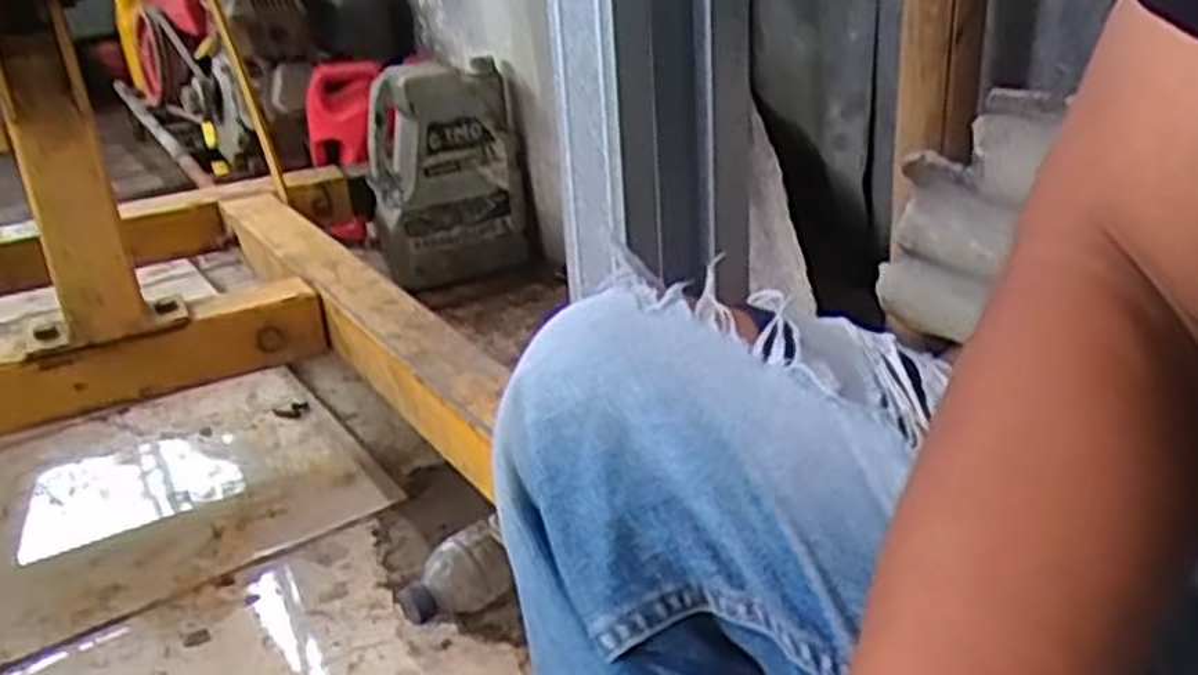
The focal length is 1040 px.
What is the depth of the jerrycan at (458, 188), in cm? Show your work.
Endpoints: (438, 61), (438, 288)
Physical size ≈ 32.6 cm
Apparent size = 288 - 61 = 227 px
Depth = focal length · physical size / apparent size = 1040 · 32.6 / 227 = 149.4 cm
